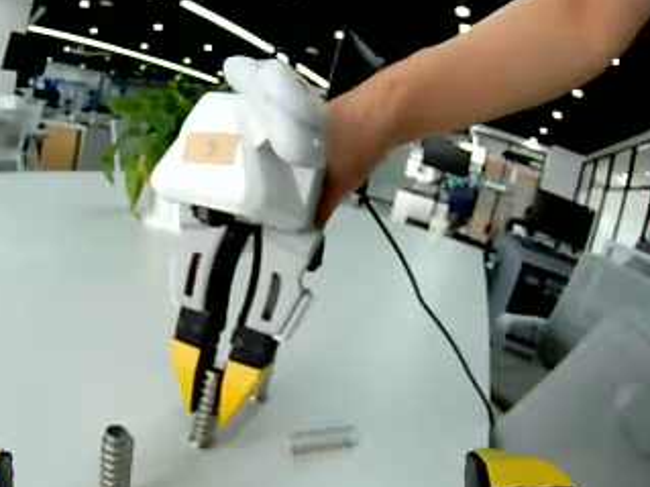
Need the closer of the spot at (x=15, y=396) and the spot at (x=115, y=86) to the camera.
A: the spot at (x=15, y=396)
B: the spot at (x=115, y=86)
A
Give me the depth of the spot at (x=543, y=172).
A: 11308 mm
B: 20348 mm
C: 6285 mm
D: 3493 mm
C
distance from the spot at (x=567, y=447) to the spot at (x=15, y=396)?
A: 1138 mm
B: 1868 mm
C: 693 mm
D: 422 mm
D
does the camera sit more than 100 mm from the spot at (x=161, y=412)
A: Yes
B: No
A
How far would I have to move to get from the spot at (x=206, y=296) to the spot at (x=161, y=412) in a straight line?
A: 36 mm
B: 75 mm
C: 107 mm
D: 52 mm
C
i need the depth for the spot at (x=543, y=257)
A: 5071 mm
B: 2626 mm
B
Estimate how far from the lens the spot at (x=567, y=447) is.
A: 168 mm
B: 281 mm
B
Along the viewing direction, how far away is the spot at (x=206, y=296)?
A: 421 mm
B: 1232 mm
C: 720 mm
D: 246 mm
D
